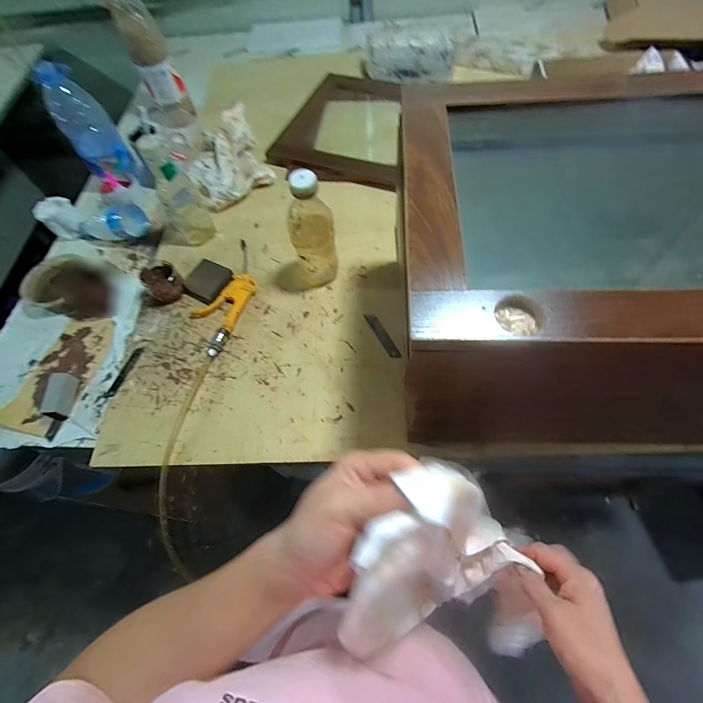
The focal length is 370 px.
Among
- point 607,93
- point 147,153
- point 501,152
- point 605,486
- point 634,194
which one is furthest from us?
point 605,486

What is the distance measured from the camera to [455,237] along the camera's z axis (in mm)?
312

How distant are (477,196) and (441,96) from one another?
0.160m

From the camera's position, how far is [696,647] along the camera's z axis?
106.5 cm

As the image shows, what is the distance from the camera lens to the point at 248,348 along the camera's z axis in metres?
0.632

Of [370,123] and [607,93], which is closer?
[607,93]

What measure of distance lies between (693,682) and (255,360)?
1.509 meters

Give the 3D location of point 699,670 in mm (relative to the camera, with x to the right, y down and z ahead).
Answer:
(986, 902, 1045)

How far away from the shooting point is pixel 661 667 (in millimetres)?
1073

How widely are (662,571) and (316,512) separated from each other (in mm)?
1465

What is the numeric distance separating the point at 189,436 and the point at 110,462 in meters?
0.118

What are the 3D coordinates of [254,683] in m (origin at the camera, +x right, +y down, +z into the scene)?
(-0.061, 0.208, 0.232)

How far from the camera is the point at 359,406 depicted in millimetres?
570

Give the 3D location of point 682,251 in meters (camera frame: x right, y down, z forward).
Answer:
(0.268, -0.081, 0.299)

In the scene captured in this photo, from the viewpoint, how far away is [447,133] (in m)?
0.381

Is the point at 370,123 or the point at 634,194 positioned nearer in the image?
the point at 634,194

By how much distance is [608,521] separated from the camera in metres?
1.244

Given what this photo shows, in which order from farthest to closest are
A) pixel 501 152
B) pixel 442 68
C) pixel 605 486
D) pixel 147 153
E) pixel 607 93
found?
pixel 605 486 > pixel 442 68 > pixel 147 153 > pixel 607 93 > pixel 501 152

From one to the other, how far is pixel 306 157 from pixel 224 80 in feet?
1.199

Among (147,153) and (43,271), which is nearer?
(147,153)

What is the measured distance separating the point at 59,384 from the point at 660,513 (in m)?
1.643

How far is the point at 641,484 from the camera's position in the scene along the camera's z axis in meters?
1.217

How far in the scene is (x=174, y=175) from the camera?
643 millimetres
